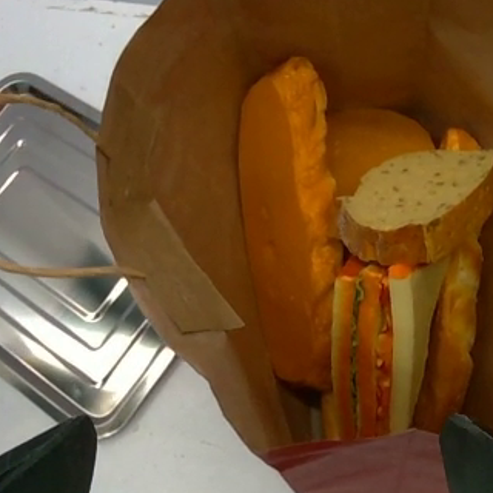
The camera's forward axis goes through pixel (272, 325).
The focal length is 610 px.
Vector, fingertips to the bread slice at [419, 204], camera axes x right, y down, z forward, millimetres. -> (85, -87, 194)
